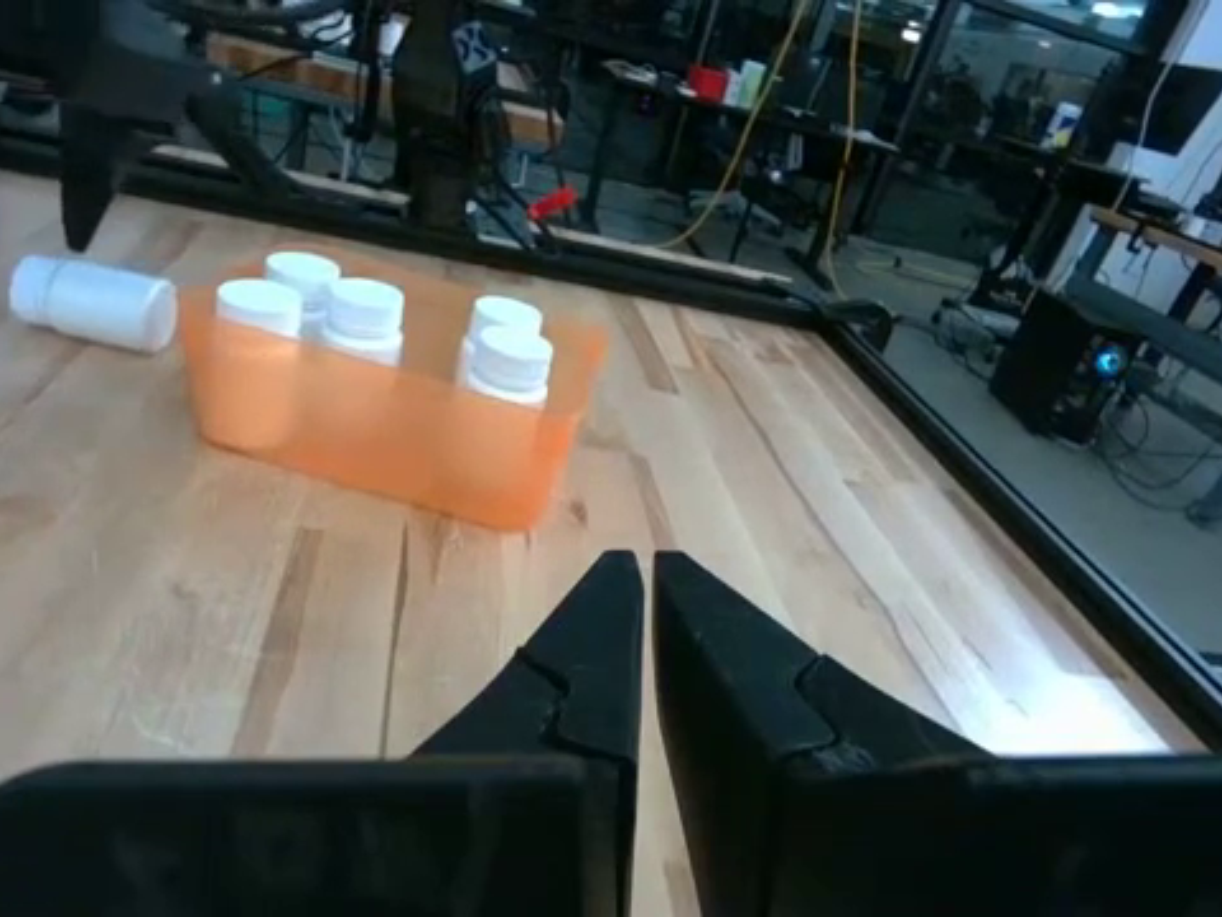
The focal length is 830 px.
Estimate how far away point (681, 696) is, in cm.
8.7
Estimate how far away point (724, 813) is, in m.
0.074
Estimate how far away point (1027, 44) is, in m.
3.999
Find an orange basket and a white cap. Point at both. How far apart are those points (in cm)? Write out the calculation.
Orange basket: at (365, 424), depth: about 36.2 cm
White cap: at (258, 304), depth: about 35.9 cm
Difference across the image: about 6.9 cm
Depth difference = 36.2 - 35.9 = 0.3 cm
Total distance = sqrt(difference across the image^2 + depth difference^2) = sqrt(6.9^2 + 0.3^2) = 6.9 cm
